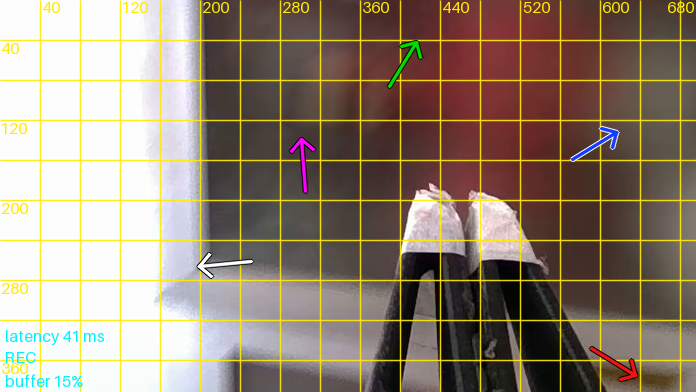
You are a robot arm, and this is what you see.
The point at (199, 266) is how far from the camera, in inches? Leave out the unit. 17.5
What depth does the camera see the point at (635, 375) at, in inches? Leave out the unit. 16.0
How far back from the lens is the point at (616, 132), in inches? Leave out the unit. 13.7
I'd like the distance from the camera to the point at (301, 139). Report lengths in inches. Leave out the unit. 15.2
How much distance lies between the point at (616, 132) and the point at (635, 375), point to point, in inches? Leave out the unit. 6.8
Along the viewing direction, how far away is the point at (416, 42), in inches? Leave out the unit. 13.8
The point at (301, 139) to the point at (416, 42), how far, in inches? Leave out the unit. 3.5
